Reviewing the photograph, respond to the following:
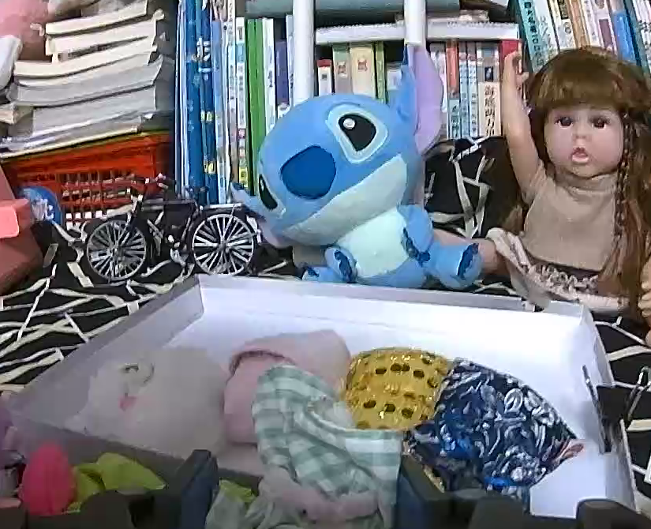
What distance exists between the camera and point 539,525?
8.8 centimetres

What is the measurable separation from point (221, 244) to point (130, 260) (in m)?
0.10

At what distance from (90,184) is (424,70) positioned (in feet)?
1.25

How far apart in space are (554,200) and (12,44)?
0.61m

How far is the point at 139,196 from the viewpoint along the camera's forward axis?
23.13 inches

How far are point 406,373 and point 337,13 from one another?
16.33 inches

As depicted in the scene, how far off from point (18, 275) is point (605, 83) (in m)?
0.60

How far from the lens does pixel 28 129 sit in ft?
2.03

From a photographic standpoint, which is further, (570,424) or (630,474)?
(570,424)

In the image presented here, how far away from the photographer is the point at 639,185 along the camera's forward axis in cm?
42.2

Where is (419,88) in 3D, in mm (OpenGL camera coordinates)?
(85, 160, -513)

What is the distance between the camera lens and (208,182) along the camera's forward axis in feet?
2.04

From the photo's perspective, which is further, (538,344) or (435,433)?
(538,344)

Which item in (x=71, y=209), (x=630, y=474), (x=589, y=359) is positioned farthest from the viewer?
(x=71, y=209)

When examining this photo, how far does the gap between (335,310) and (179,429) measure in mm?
193

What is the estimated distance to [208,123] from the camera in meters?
0.61

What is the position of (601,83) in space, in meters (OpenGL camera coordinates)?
(0.215, 0.145, -0.410)

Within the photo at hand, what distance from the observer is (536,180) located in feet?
1.57

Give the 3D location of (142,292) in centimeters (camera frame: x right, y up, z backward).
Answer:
(-17.7, -2.5, -55.2)

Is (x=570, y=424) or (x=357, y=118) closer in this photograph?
(x=570, y=424)

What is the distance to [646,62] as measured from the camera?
21.35 inches

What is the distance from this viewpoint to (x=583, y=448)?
0.27 metres

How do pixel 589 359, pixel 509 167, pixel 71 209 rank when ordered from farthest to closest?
pixel 71 209 > pixel 509 167 > pixel 589 359
